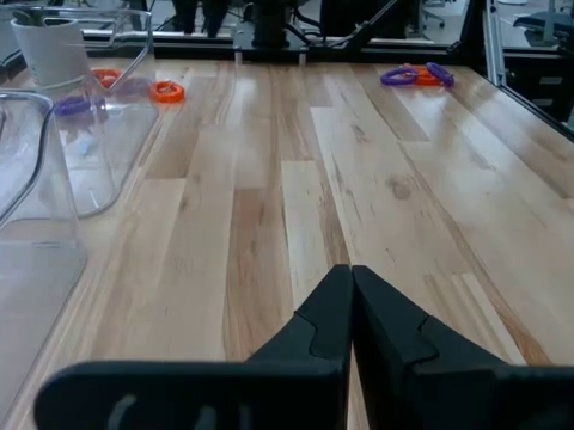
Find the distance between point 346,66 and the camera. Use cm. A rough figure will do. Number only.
66
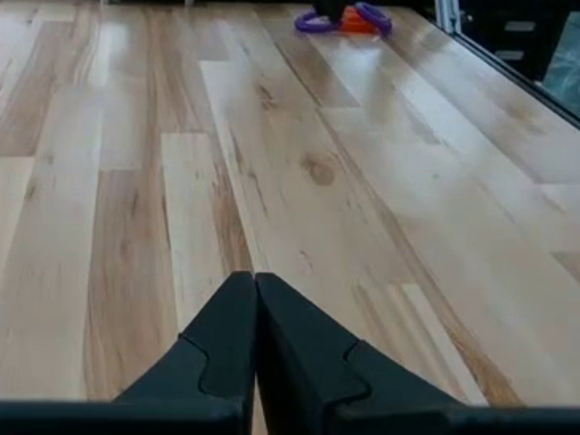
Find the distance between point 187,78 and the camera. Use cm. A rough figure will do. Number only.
47
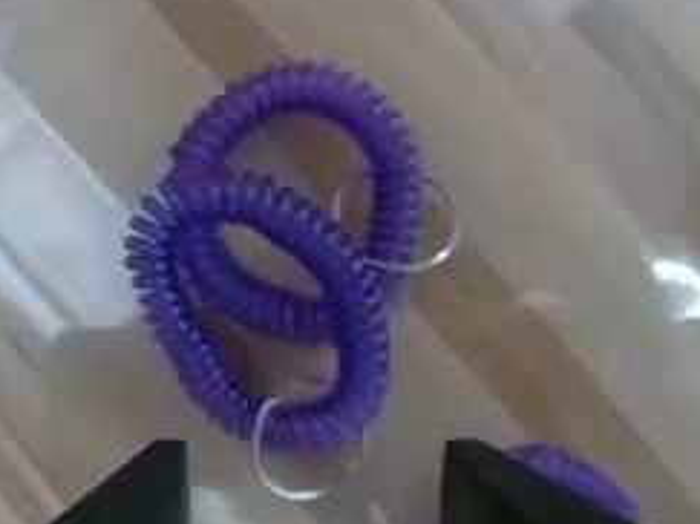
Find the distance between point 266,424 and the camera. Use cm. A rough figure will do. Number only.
17
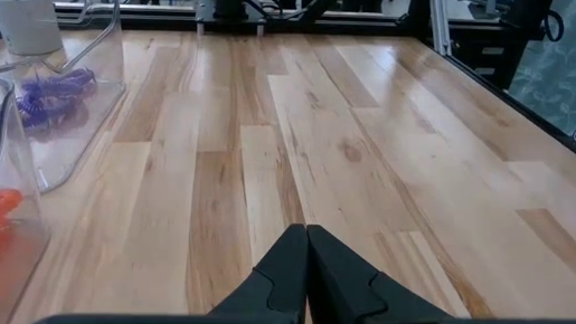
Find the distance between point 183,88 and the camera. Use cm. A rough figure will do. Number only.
47
